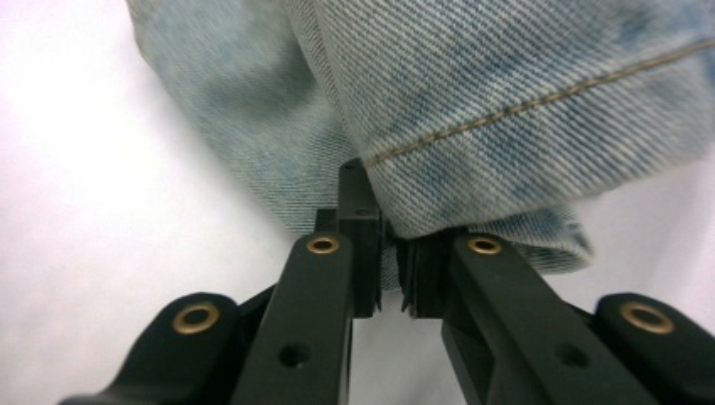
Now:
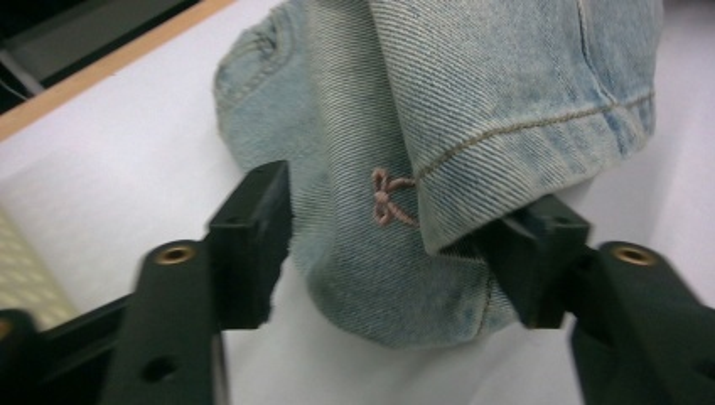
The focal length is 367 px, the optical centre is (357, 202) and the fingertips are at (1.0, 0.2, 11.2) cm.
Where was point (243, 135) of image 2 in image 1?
[171, 64]
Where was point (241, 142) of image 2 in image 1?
[172, 74]
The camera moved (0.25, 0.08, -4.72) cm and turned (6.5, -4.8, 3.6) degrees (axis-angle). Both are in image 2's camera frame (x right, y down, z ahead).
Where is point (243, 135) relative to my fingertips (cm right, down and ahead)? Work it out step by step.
Match in image 1: (171, 64)
Lens distortion: small
Without the rotation = (171, 64) rotated by (-6.5, 4.8, -3.6) degrees = (207, 124)
Disparity in x = 207 - 243 = -36 px
Pixels from centre = 207 - 357 = -150 px
Depth = (focal length × move right - pixels from centre × move ahead) / disparity = (367 × 0.25 - (-150) × (-4.72)) / (-36) = (91.75 - 708) / (-36) = -616.25 / (-36) = 17.1 cm
Right of the camera = (x - centre x) × depth / focal length = (243 - 357) × 17.1 / 367 = -5.3 cm
Down from the camera = (y - centre y) × depth / focal length = (135 - 202) × 17.1 / 367 = -3.1 cm
Offset = (right, down, depth) - fingertips = (-5.3, -3.1, 17.1) - (1.0, 0.2, 11.2) = (-6.3, -3.3, 5.9) cm
Would the fingertips close on that exact spot? no
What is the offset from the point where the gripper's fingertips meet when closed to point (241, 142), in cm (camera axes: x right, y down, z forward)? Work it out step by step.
Match in image 1: (172, 74)
Lens distortion: small
Without the rotation = (172, 74) rotated by (-6.5, 4.8, -3.6) degrees = (208, 133)
Disparity in x = 208 - 241 = -33 px
Pixels from centre = 208 - 357 = -149 px
Depth = (focal length × move right - pixels from centre × move ahead) / disparity = (367 × 0.25 - (-149) × (-4.72)) / (-33) = (91.75 - 703.28) / (-33) = -611.53 / (-33) = 18.5 cm
Right of the camera = (x - centre x) × depth / focal length = (241 - 357) × 18.5 / 367 = -5.8 cm
Down from the camera = (y - centre y) × depth / focal length = (142 - 202) × 18.5 / 367 = -3.0 cm
Offset = (right, down, depth) - fingertips = (-5.8, -3.0, 18.5) - (1.0, 0.2, 11.2) = (-6.8, -3.2, 7.3) cm
Would the fingertips close on that exact spot? no
